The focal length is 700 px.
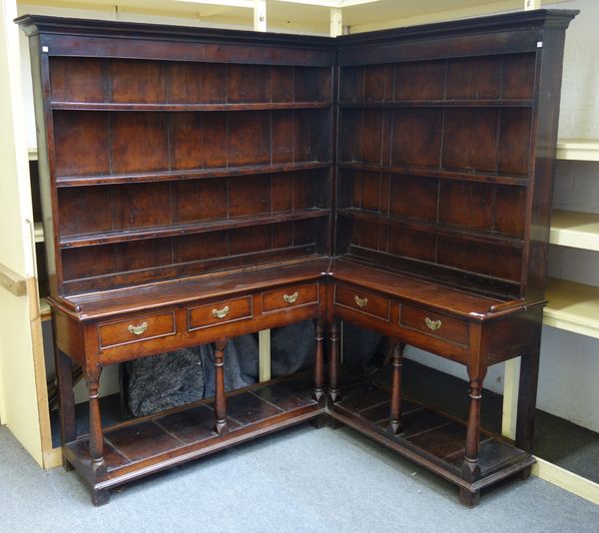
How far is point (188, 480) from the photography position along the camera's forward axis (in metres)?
2.94

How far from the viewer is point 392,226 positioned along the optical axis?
3.31 m

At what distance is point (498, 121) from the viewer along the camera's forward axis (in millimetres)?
2828

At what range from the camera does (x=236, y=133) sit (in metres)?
3.27

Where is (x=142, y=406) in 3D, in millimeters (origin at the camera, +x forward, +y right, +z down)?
(3445, -775, 691)

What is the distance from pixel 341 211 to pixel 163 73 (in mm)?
1107

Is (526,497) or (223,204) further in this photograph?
(223,204)

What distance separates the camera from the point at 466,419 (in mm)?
3473

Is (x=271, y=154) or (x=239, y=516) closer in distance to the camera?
(x=239, y=516)

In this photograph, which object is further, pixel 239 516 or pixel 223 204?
pixel 223 204

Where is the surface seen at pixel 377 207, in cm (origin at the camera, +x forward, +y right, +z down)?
(344, 39, -29)

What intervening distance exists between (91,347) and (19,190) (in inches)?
27.3

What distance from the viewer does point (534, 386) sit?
2896mm

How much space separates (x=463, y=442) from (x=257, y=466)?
2.95 ft

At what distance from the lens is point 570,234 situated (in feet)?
8.82

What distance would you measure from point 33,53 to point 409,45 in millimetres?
1545

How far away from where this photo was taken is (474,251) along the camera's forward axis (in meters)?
3.03

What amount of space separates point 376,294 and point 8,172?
5.28 feet

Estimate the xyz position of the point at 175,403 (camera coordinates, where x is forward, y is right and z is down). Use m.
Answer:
(3.51, -0.62, 0.69)

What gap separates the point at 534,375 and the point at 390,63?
1.51m

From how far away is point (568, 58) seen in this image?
3.13m
